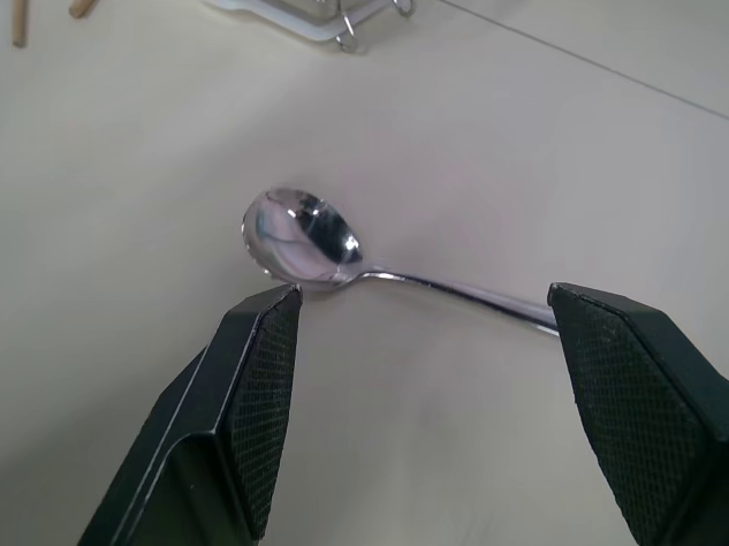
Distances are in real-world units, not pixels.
[request] distance from pixel <661, 323> to pixel <446, 513>? No need to be exact.
[reply] 0.08 m
[request] Can you tell how far pixel <335, 62> is from the camera? No need to be exact.
[reply] 0.27 m
[request] For this image, determine the depth of pixel <657, 467>. No need to be exact.
[reply] 0.06 m
[request] Please identify which of pixel <265, 387> and pixel <334, 305> is nearest the camera.
[reply] pixel <265, 387>
[request] Depth estimate for pixel <661, 323>, please. No need to be exact.
[reply] 0.07 m
[request] Is distance camera to pixel <669, 371> smaller than 0.05 m?
[reply] no
